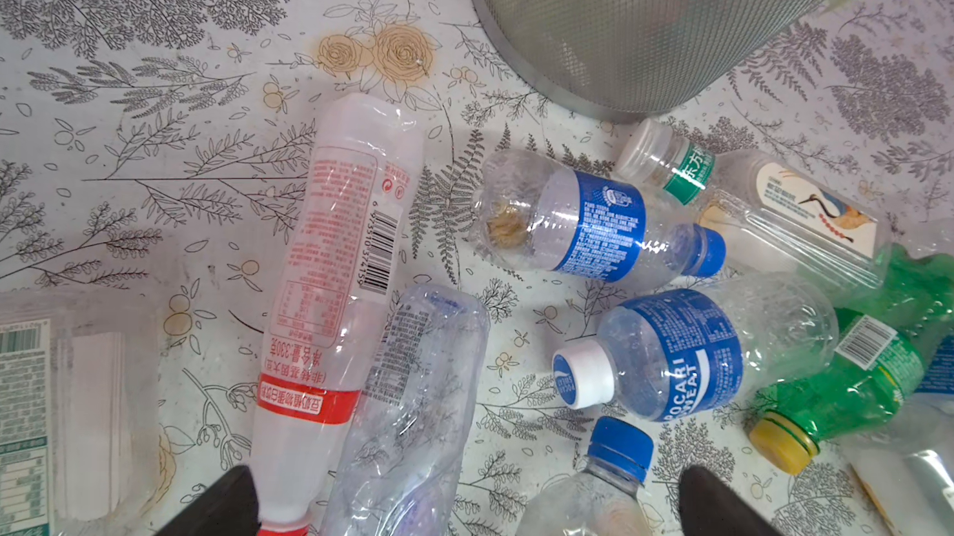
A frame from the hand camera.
1. Is a leftward move in the image the correct choice for getting from the Pocari Sweat bottle at (x=560, y=218) to the green bottle at (x=896, y=326)?
Options: no | yes
no
2. Would panning the wrist camera slightly right bring the green bottle at (x=896, y=326) nearer the image centre?
Options: no | yes
yes
3. After mirroring the image top-to-bottom, which would appear higher, the green bottle at (x=896, y=326) or the Pocari Sweat bottle at (x=560, y=218)?
Options: the green bottle | the Pocari Sweat bottle
the green bottle
